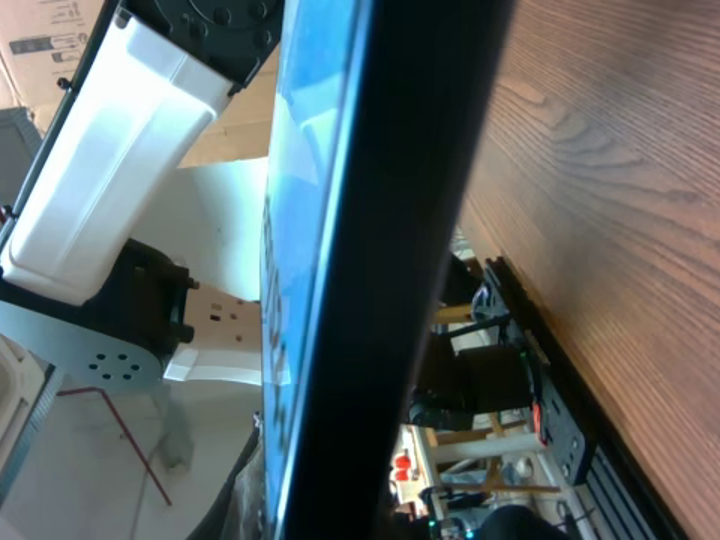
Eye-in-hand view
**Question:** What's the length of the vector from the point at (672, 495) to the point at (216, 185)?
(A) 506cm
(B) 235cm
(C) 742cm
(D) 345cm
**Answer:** D

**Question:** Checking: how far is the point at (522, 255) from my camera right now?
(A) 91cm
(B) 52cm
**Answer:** B

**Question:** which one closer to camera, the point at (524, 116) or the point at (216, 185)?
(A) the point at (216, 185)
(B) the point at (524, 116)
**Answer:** B

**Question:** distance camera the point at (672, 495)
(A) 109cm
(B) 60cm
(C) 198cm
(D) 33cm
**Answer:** D

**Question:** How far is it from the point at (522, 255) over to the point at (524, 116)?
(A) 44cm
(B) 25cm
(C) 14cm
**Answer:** C

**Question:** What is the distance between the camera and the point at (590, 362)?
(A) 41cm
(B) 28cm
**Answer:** A

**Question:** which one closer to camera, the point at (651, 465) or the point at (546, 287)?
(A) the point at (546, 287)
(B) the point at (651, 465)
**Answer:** B

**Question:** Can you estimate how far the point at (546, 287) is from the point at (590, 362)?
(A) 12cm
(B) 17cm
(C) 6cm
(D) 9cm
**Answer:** D

